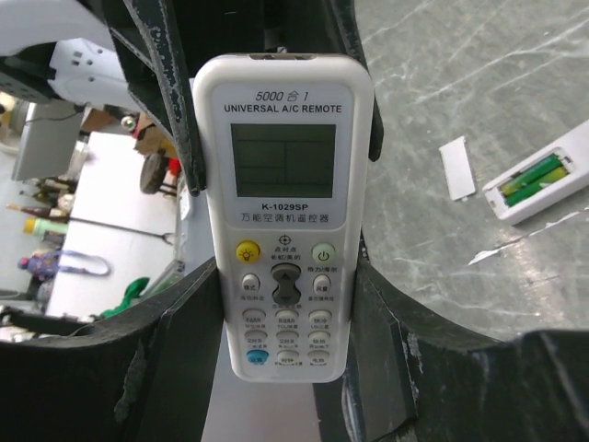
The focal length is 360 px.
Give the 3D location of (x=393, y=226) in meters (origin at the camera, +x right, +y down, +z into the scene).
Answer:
(0.099, 0.008, 0.390)

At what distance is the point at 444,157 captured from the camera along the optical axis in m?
0.359

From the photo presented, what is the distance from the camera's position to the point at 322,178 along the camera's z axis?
0.106 metres

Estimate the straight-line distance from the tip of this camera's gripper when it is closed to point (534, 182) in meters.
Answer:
0.220

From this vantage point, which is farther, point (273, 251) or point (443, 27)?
point (443, 27)

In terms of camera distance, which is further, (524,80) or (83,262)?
(83,262)

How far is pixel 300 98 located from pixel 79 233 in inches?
101.17

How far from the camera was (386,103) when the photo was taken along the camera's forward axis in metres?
0.447

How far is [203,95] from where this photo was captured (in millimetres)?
96

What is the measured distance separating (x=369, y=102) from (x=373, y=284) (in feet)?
0.174

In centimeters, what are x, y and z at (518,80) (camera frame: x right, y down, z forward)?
(19.4, -12.3, 31.9)

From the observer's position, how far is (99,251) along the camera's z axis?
228.4cm

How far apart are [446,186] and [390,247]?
85 mm

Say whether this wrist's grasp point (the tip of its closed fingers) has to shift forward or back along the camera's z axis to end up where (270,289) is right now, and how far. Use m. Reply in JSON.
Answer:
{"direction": "back", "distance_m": 0.023}

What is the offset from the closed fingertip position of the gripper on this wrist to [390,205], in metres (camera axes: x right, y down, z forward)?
(0.104, -0.033, 0.251)

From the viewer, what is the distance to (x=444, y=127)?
0.369 metres

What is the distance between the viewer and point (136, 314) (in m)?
0.088

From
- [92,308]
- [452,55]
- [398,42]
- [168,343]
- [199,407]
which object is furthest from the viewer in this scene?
[92,308]

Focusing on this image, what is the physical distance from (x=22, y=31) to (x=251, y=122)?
1.090 ft

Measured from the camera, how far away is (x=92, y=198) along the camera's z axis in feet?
7.656

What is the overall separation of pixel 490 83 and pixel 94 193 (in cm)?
251.9

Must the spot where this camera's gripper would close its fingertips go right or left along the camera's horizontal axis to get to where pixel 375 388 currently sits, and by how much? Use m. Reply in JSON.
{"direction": "right", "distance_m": 0.026}

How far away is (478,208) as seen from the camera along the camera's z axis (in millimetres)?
320

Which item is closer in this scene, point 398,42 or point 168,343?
point 168,343

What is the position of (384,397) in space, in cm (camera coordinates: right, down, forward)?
(2.1, 4.4, 8.9)

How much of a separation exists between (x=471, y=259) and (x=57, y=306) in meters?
2.453

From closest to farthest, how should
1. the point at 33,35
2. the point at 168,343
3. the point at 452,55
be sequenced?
the point at 168,343 < the point at 33,35 < the point at 452,55
